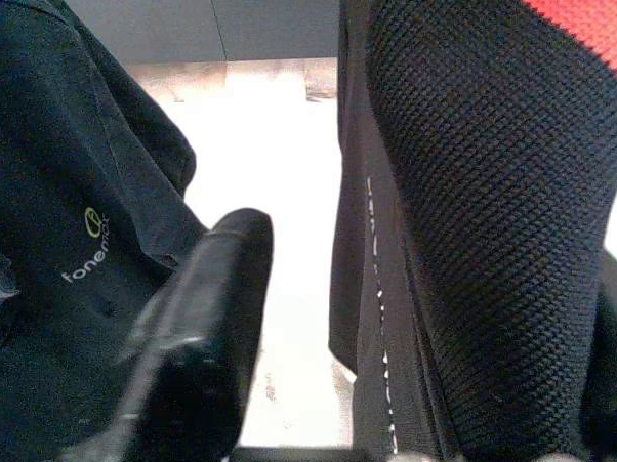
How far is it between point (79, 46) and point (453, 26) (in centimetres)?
29.4

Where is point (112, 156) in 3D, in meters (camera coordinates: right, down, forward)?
(-0.154, -0.059, 0.324)

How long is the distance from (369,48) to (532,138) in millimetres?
28

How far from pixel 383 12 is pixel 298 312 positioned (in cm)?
82.2

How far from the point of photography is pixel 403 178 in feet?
0.212

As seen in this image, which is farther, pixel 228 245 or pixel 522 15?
pixel 228 245

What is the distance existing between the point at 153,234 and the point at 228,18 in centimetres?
62.6

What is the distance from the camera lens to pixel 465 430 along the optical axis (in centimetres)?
6.3

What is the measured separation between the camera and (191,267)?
0.069 m

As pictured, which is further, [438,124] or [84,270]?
[84,270]

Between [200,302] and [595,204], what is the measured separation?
0.058 meters

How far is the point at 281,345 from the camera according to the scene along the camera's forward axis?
2.710 feet

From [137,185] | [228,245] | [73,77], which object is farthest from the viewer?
[137,185]

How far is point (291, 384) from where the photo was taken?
0.788 metres

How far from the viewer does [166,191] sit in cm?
37.4

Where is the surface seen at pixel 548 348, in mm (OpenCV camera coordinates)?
(33, 16, 55)

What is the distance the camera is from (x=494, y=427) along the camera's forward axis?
0.198ft

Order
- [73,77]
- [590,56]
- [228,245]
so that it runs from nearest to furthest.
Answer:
[590,56] → [228,245] → [73,77]

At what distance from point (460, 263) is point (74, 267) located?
1.187 ft

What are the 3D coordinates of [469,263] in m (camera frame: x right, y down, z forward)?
(0.023, 0.005, 0.058)

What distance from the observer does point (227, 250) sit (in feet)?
0.242

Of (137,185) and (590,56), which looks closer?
(590,56)

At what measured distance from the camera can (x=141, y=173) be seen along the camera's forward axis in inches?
13.89
